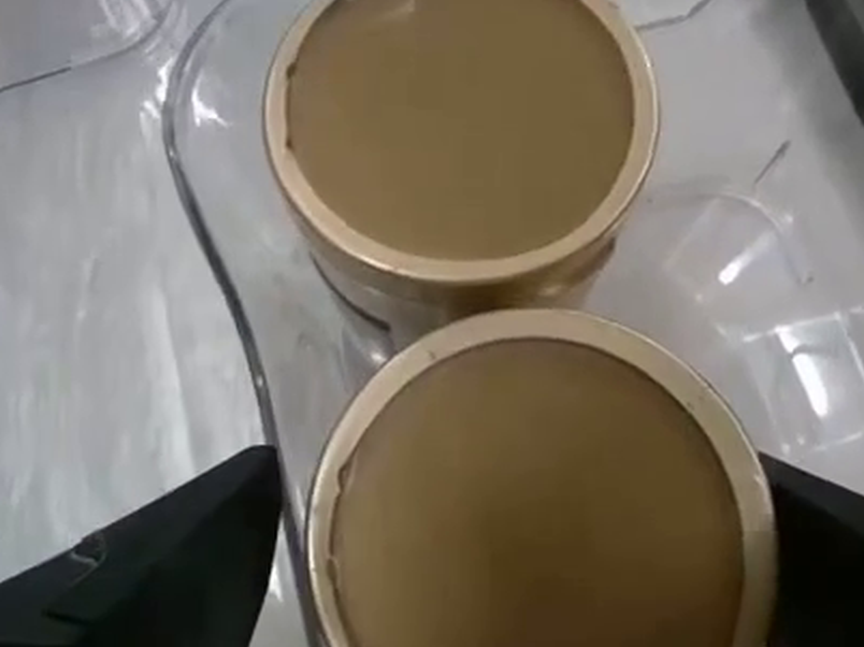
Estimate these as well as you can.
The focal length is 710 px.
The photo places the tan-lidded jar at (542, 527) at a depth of 90 millimeters.
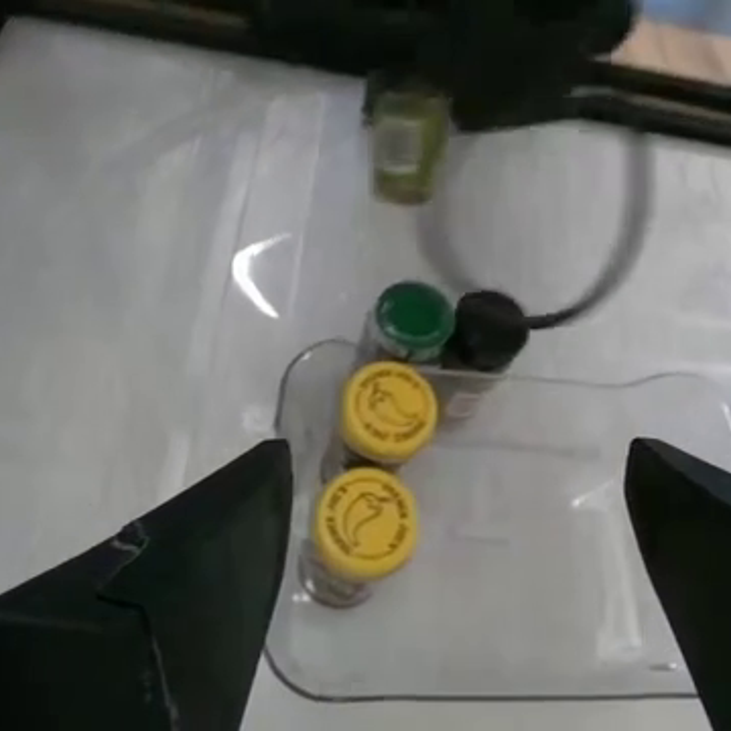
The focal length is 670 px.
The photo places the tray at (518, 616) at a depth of 405 millimeters.
